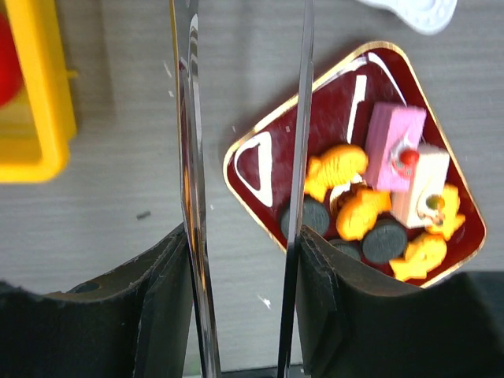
Relative to the black round pastry at column 386, row 242, is a rightward gripper move in the camera view a move toward or away from it? toward
Looking through the wrist camera, on which side of the gripper would you find the black round pastry at column 386, row 242: left or right? right
Suppose the pink pastry at column 396, row 125 is slid to the right in the camera's view while the gripper stays still. Relative to the gripper, is the pink pastry at column 396, row 125 moving away from it or toward it? away from it
If y grows downward from the top of the photo, does the black round pastry at column 386, row 242 have a bigger y than the pink pastry at column 396, row 125? yes
